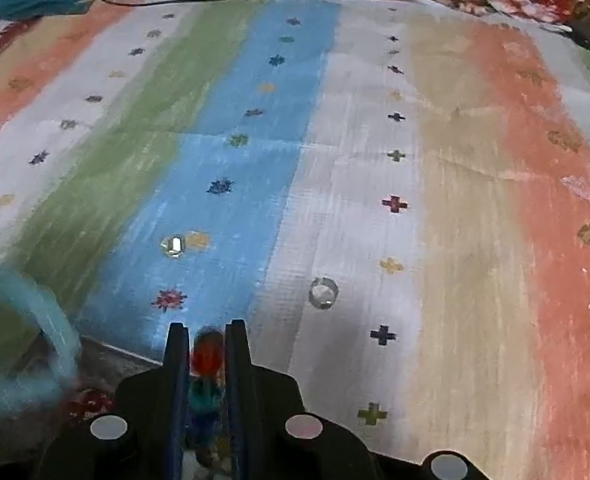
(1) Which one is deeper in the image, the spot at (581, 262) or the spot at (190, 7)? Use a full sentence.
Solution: Depth comparison of the spot at (190, 7) and the spot at (581, 262): the farther is the spot at (190, 7).
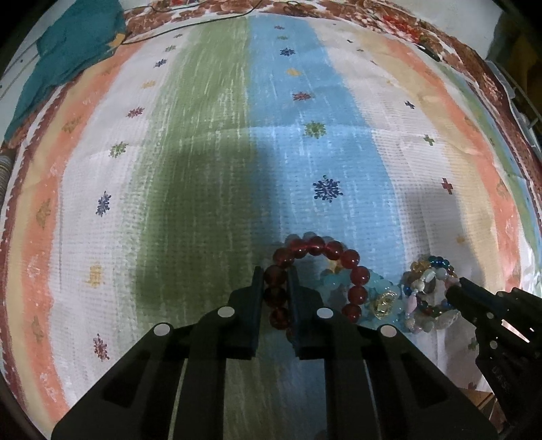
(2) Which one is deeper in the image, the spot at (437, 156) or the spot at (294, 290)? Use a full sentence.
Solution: Depth comparison of the spot at (294, 290) and the spot at (437, 156): the farther is the spot at (437, 156).
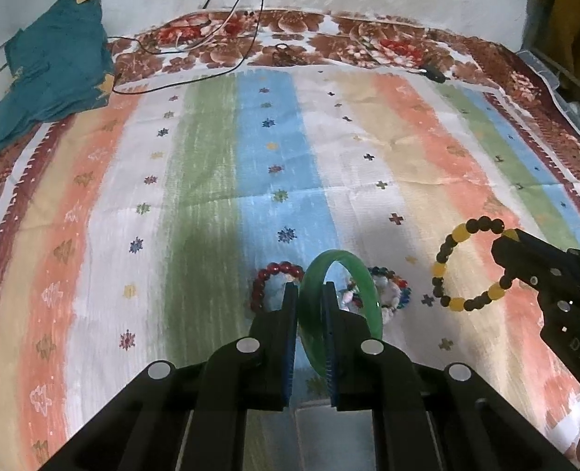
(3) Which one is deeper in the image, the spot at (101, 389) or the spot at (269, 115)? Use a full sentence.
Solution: Depth comparison of the spot at (269, 115) and the spot at (101, 389): the farther is the spot at (269, 115).
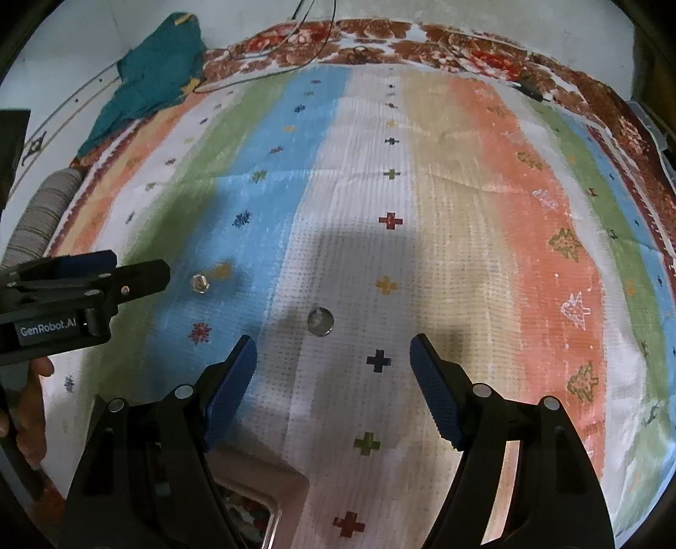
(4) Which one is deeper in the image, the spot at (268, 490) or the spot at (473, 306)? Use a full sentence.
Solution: Depth comparison of the spot at (473, 306) and the spot at (268, 490): the farther is the spot at (473, 306).
